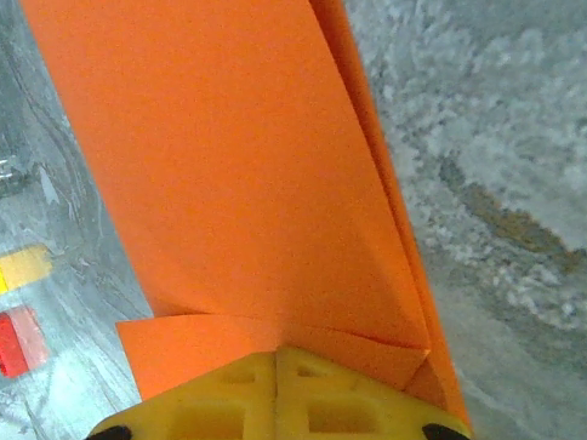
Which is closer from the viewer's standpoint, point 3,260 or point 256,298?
point 256,298

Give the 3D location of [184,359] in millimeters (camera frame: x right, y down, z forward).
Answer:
(-31, 39, 135)

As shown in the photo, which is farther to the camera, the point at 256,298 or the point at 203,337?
the point at 203,337

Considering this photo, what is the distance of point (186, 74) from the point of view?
8.7 centimetres

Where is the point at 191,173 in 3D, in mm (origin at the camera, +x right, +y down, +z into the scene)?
(-22, -10, 99)

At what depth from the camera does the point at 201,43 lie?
0.265 ft

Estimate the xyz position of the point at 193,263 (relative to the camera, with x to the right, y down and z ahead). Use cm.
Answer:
(-2.4, 1.0, 11.2)

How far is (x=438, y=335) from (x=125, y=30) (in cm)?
8.6

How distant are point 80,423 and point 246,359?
1.028 ft

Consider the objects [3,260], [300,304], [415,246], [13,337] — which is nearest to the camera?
[415,246]

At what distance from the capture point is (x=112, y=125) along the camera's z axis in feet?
0.395

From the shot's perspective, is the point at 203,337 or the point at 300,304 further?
the point at 203,337

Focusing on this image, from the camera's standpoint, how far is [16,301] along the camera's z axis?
0.405 m

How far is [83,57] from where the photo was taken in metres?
0.120

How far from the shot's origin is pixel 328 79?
0.064 metres

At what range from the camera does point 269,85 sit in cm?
7.2

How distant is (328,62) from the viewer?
62 millimetres

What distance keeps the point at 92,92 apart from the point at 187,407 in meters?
0.089

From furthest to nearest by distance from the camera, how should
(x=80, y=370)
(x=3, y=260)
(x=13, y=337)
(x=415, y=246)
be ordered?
(x=13, y=337) > (x=3, y=260) > (x=80, y=370) > (x=415, y=246)

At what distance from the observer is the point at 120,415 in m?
0.068

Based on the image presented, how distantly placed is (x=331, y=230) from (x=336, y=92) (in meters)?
0.021

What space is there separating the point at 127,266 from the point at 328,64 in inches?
4.40
